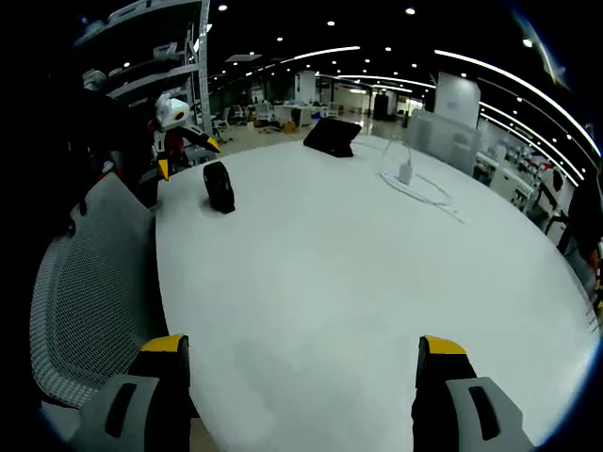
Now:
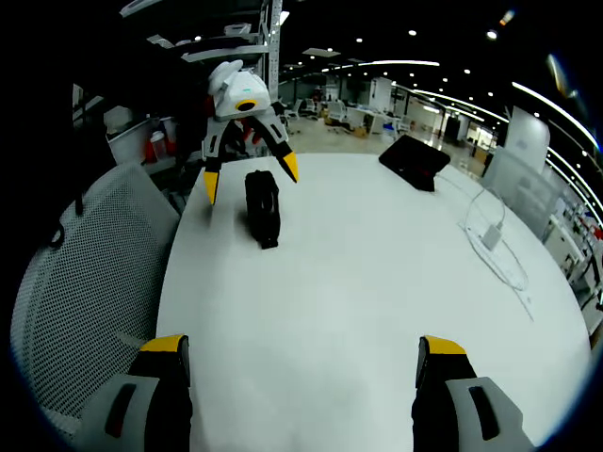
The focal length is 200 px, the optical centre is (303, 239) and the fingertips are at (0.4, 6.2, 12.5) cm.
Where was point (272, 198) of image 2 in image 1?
[225, 176]
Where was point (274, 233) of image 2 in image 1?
[231, 202]
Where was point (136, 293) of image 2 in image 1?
[132, 281]
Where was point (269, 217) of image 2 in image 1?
[226, 192]
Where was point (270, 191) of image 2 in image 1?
[223, 172]
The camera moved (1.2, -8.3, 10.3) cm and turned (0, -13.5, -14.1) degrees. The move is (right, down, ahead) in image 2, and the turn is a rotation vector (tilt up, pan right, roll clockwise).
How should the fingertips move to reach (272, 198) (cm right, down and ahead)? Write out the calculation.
In image 1: (225, 176)
Lens distortion: too large to triangulate
Depth: about 28.4 cm
Right of the camera: about -4.5 cm
Down from the camera: about -6.0 cm
Offset = (right, down, depth) - fingertips = (-4.5, -6.0, 28.4) - (0.4, 6.2, 12.5) = (-4.9, -12.2, 15.9) cm
Would the fingertips close on that exact spot? no
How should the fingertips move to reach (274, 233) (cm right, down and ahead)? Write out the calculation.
In image 1: (231, 202)
Lens distortion: too large to triangulate
Depth: about 28.1 cm
Right of the camera = (x - centre x) * depth / focal length = (274 - 303) * 28.1 / 200 = -4.1 cm
Down from the camera = (y - centre y) * depth / focal length = (233 - 239) * 28.1 / 200 = -0.8 cm
Offset = (right, down, depth) - fingertips = (-4.1, -0.8, 28.1) - (0.4, 6.2, 12.5) = (-4.5, -7.0, 15.6) cm
Would the fingertips close on that exact spot? no
